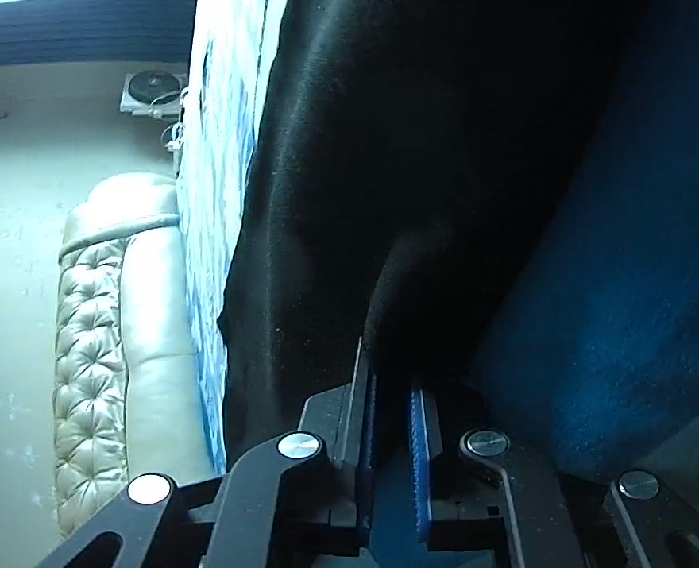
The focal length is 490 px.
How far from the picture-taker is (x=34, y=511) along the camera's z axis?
1271mm

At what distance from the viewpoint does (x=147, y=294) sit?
159.5cm

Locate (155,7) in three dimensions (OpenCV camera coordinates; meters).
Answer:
(-1.216, -1.604, 2.416)

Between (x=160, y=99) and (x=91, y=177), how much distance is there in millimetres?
601

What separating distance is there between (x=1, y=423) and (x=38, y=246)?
0.878 metres

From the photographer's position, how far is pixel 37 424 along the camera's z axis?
4.784ft

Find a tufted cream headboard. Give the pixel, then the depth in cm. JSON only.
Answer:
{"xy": [113, 330], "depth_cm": 152.8}

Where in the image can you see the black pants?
(471,28)

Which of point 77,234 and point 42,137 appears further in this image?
point 42,137

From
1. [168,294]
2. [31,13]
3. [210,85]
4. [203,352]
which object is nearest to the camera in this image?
[210,85]

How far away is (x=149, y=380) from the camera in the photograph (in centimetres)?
139.9

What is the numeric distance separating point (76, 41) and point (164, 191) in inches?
58.84

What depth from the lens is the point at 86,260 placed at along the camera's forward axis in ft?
5.595

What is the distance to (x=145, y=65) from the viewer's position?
2680mm

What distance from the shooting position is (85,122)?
253.7 cm

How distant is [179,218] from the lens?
5.942 feet

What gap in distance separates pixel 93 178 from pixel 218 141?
205.5cm

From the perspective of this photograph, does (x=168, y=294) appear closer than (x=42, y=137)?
Yes

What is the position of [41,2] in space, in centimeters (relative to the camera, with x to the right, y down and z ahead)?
(-190.2, -157.4, 211.2)
